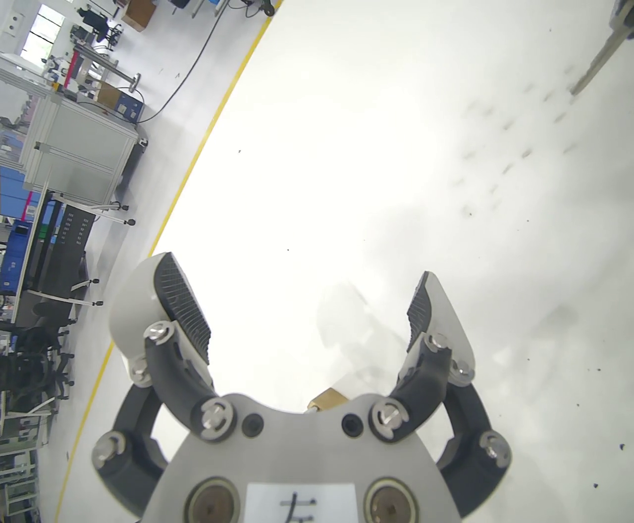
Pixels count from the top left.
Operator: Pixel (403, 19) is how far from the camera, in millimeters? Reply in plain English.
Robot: Measured from the camera, pixel (403, 19) is 210mm away.
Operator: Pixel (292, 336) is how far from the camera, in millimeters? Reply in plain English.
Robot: Measured from the camera, pixel (292, 336) is 229mm away.
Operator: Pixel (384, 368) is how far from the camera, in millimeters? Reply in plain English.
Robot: Measured from the camera, pixel (384, 368) is 180mm away.
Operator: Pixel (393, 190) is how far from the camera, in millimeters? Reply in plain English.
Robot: Measured from the camera, pixel (393, 190) is 195mm away.
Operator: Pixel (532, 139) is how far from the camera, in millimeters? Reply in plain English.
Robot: Measured from the camera, pixel (532, 139) is 147mm away.
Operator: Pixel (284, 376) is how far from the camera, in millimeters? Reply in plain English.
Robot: Measured from the camera, pixel (284, 376) is 228mm away.
